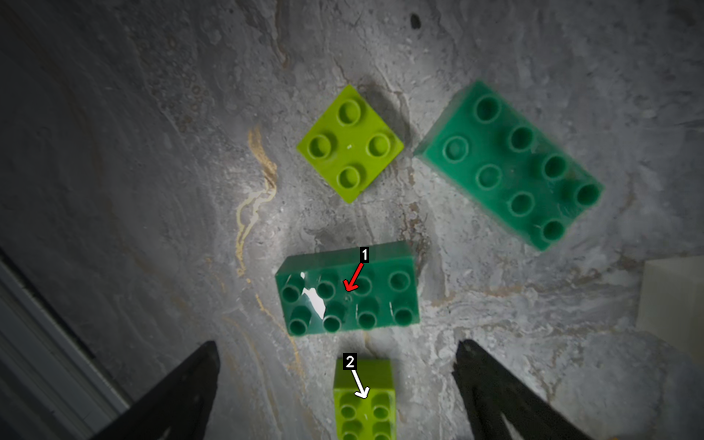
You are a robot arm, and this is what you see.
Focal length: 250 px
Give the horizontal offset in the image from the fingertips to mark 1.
0.2 cm right or so.

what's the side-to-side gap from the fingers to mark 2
Close to 1.1 cm right.

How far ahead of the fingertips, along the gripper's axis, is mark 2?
Something like 0.9 cm.

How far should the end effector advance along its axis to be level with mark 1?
About 2.0 cm, forward only.

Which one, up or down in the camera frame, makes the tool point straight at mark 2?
Camera frame says down.

